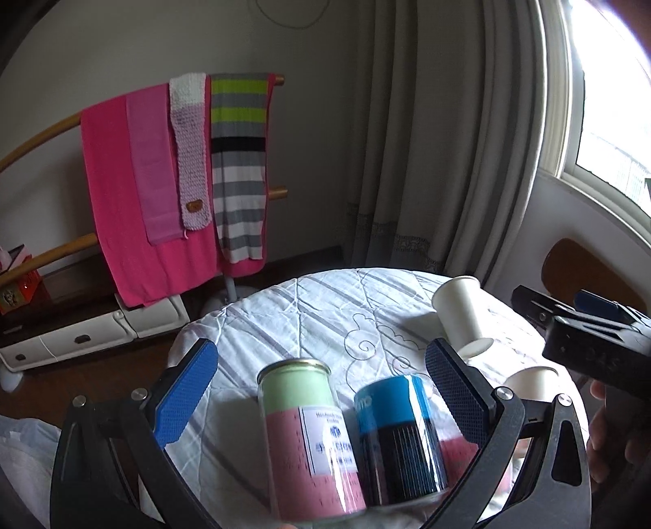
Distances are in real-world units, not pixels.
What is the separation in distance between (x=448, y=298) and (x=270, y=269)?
1.305 m

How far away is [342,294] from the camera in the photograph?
35.7 centimetres

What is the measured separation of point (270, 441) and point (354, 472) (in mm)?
64

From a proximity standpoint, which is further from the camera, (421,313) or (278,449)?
(421,313)

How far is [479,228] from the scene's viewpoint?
69.2 centimetres

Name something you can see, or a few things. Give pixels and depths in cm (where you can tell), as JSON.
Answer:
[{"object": "towel rack", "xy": [68, 124]}, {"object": "blue-and-black can", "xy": [401, 436], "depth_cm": 14.6}, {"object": "green-and-pink can", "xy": [307, 439], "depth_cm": 13.9}]

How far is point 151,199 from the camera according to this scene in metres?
0.703

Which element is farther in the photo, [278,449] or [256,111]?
[256,111]

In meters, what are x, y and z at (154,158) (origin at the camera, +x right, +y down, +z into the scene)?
(-0.555, -0.367, 0.649)

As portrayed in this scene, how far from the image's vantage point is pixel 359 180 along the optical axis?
47.14 inches

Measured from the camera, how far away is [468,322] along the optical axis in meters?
0.248

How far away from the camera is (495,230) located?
634mm

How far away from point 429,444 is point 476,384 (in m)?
0.116

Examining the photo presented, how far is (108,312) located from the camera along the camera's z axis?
2.603 ft

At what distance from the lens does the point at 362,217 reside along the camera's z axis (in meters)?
1.217

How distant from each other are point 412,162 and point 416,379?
35.58 inches

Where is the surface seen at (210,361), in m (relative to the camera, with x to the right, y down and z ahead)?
(-0.050, 0.043, 0.102)

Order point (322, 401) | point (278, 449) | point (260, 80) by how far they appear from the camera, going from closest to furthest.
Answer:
point (278, 449) → point (322, 401) → point (260, 80)
